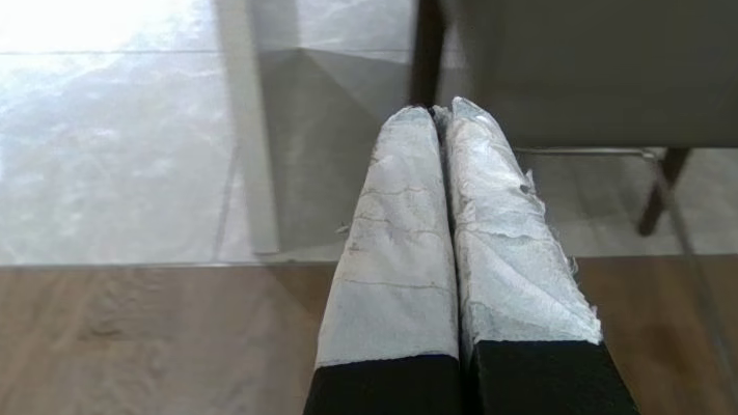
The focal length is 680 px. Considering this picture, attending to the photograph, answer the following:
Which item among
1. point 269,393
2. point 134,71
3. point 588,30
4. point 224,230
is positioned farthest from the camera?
point 134,71

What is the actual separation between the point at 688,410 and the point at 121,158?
38.96 inches

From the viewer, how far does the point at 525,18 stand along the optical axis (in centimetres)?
36.2

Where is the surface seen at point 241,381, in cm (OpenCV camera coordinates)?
(-16.8, 23.0, 91.2)

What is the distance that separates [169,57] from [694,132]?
49.19 inches

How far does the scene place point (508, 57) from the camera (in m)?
0.380

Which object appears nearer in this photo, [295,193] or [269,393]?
[269,393]

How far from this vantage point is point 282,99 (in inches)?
43.38

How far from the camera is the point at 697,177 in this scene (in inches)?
47.21

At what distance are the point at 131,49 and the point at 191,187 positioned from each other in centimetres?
48.7

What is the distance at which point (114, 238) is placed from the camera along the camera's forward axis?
42.52 inches

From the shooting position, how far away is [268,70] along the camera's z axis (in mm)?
911

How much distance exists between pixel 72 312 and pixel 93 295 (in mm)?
38

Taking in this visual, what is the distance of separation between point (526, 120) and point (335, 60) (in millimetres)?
1083

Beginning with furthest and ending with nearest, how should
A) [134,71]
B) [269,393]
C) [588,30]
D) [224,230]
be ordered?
[134,71] > [224,230] > [269,393] > [588,30]

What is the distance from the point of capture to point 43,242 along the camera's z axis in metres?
1.072

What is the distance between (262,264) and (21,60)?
2.650ft

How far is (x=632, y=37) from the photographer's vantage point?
36.9 centimetres

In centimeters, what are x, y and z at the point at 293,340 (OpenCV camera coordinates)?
(-10.4, 18.5, 95.4)

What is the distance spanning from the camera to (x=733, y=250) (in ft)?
3.542

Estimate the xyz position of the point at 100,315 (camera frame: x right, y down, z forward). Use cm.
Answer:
(-38.5, 15.5, 98.3)

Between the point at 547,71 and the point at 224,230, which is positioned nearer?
the point at 547,71

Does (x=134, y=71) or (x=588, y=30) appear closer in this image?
(x=588, y=30)
